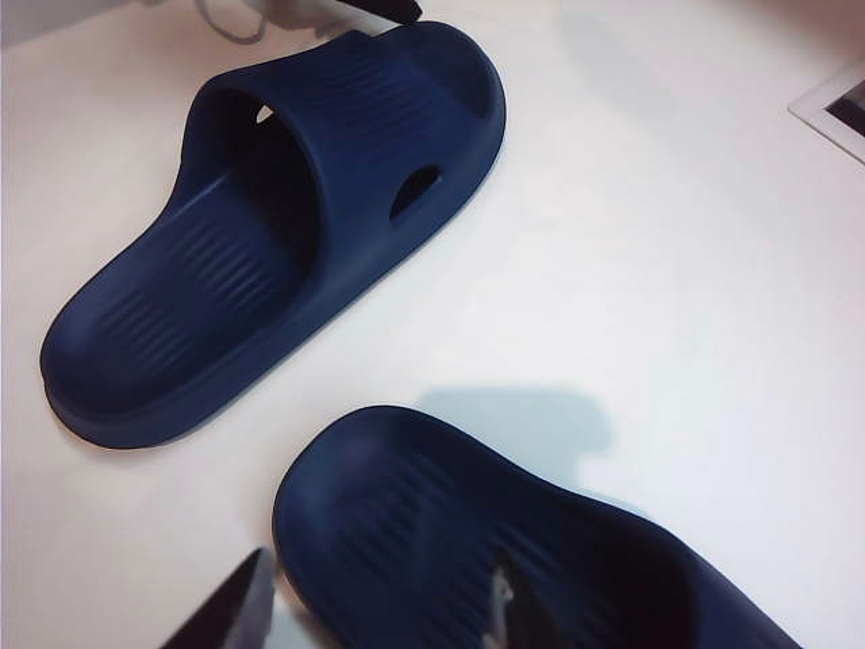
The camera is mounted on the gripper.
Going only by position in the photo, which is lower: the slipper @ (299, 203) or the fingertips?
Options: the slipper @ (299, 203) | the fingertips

the fingertips

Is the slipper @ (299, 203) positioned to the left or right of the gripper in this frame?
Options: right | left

left

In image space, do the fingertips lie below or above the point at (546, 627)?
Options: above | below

above

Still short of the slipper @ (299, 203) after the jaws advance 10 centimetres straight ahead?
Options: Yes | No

Yes

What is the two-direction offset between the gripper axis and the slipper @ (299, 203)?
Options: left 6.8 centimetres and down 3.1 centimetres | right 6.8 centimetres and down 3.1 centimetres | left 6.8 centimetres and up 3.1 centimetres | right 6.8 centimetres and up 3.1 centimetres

left 6.8 centimetres and down 3.1 centimetres

